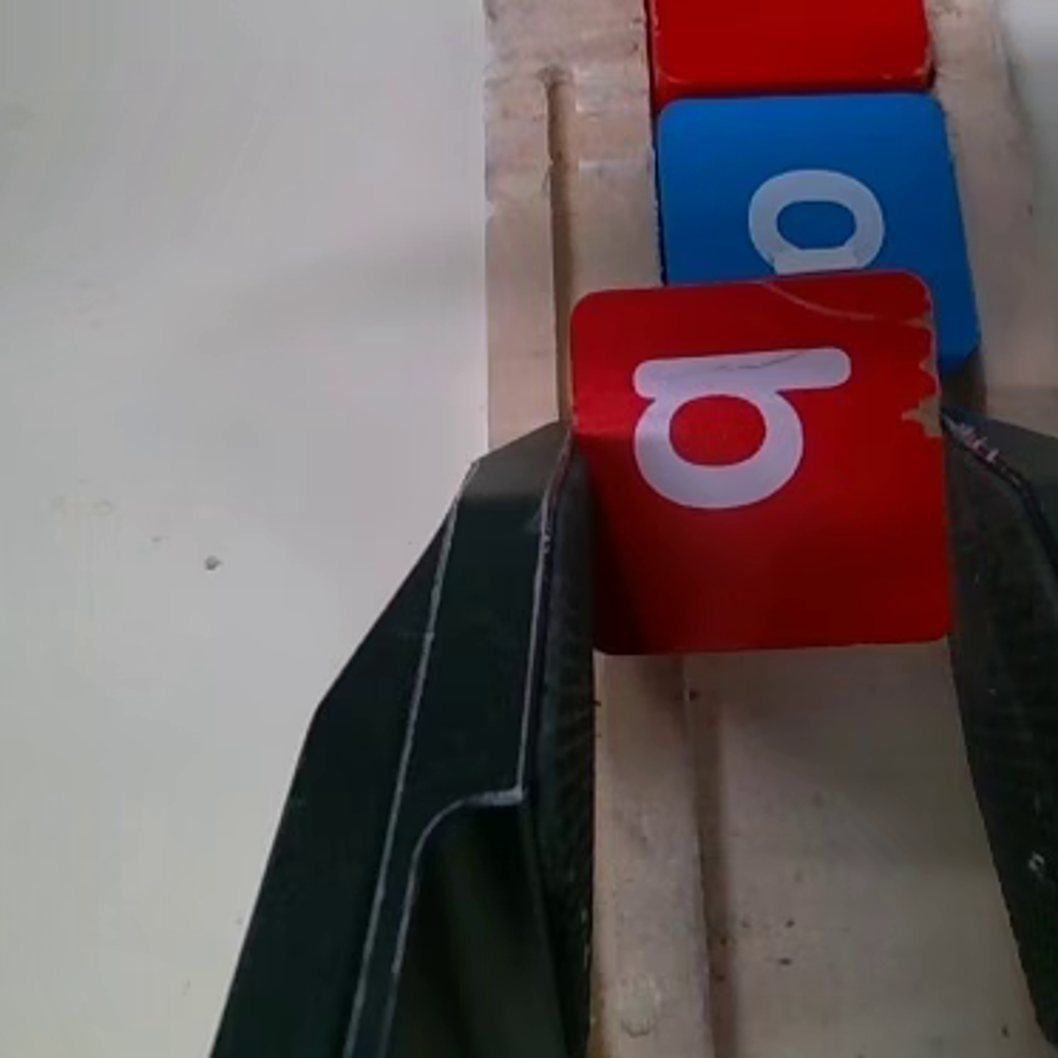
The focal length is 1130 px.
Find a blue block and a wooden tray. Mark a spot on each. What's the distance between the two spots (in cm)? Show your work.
Blue block: pixel (798, 182), depth ≈ 12.0 cm
Wooden tray: pixel (798, 900), depth ≈ 10.6 cm
Difference across the image ≈ 7.1 cm
Depth difference = 12.0 - 10.6 = 1.4 cm
Straight-line distance = √(difference across the image² + depth difference²) = √(7.1² + 1.4²) = 7.2 cm
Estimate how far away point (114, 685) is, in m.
0.12
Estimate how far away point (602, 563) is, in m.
0.09
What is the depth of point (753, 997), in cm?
10.4
